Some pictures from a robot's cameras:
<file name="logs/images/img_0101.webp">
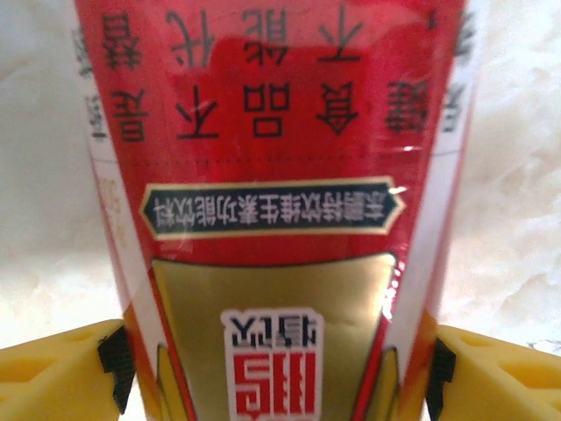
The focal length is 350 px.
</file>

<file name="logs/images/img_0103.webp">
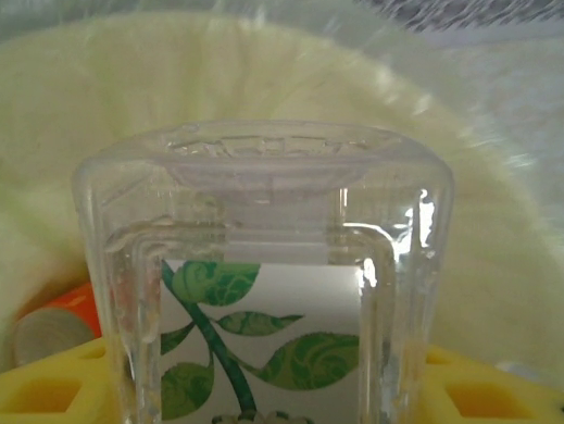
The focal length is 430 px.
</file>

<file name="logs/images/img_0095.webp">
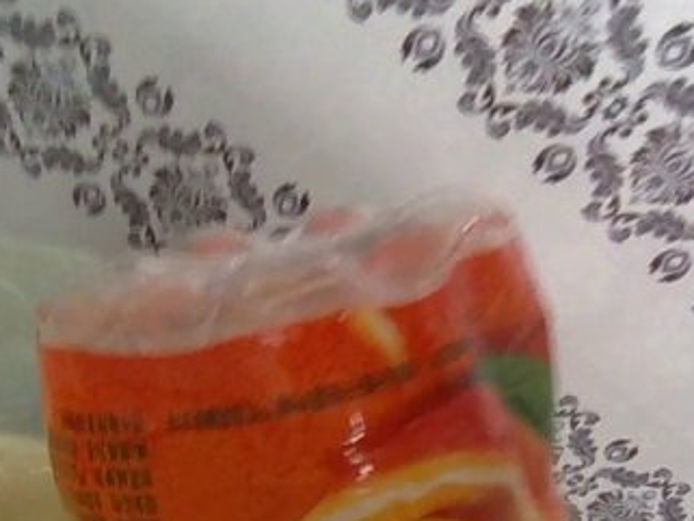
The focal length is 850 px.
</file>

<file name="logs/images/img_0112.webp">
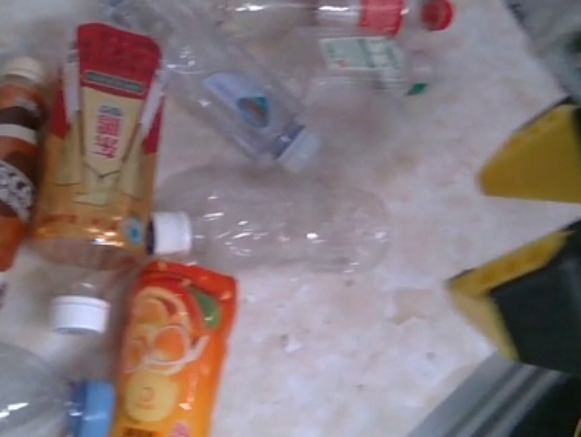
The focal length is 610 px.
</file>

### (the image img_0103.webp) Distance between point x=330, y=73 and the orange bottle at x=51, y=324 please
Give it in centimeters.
about 21.4 cm

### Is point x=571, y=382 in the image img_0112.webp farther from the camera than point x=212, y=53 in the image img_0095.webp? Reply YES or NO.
YES

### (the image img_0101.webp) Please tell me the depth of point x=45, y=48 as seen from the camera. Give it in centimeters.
about 10.3 cm

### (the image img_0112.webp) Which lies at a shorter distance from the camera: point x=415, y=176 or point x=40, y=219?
point x=40, y=219

